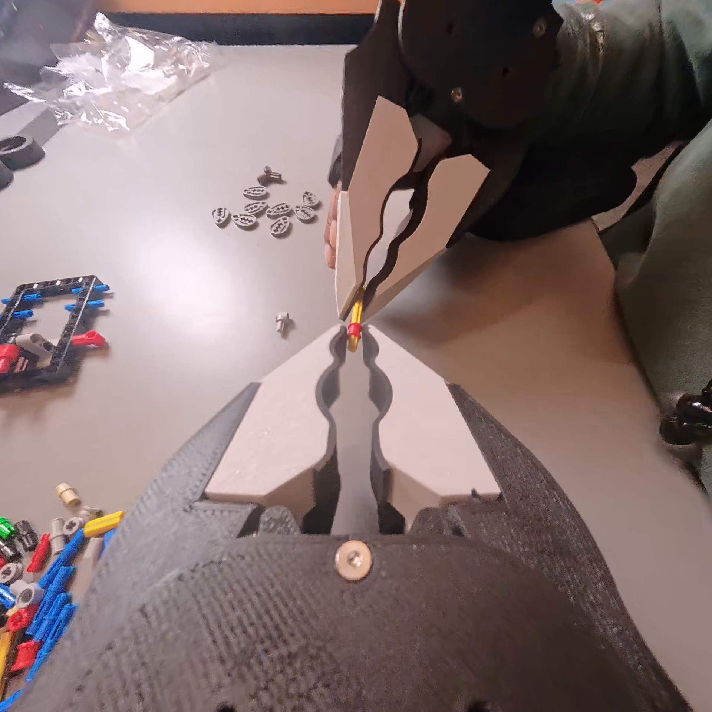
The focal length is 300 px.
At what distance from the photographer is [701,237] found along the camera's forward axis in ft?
0.521

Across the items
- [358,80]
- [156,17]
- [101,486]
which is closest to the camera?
[358,80]

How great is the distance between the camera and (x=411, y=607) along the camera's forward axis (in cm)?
4.5

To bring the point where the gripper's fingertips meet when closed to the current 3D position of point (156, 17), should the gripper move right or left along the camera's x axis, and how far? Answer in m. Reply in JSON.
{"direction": "left", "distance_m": 0.316}

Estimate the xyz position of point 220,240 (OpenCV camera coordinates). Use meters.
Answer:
(-0.115, -0.099, 0.255)

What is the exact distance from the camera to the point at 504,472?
69mm

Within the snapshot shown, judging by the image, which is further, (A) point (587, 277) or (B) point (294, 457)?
(A) point (587, 277)

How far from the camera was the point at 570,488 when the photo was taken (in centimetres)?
15.6

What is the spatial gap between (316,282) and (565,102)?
8.87 inches

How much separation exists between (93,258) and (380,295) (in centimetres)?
25.0

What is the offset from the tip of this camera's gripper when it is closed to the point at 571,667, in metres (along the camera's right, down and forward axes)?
(0.029, 0.056, -0.113)

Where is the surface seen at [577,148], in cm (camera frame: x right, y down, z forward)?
(19.6, -18.5, 26.5)

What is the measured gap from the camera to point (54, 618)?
130 millimetres

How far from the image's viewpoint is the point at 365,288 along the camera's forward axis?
6.59 inches

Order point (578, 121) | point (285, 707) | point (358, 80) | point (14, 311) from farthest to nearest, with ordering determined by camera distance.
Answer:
point (578, 121) → point (14, 311) → point (358, 80) → point (285, 707)

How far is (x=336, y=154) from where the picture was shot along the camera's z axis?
0.188 metres

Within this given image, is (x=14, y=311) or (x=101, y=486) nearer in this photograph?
(x=101, y=486)

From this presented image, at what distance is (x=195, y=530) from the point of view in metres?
0.058

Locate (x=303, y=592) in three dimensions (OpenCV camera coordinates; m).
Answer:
(-0.008, 0.037, 0.046)

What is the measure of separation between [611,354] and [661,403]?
0.041 m

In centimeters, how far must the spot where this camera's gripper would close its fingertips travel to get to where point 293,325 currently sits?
7.3

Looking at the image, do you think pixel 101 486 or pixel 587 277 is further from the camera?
pixel 587 277

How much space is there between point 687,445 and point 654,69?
269 mm

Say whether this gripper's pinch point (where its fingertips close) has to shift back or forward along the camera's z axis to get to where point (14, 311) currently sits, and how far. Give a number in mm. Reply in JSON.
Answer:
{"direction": "forward", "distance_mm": 57}

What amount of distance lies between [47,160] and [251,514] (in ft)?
1.549

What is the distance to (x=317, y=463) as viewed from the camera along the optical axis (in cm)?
7.1

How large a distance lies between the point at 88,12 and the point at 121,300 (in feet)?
1.722
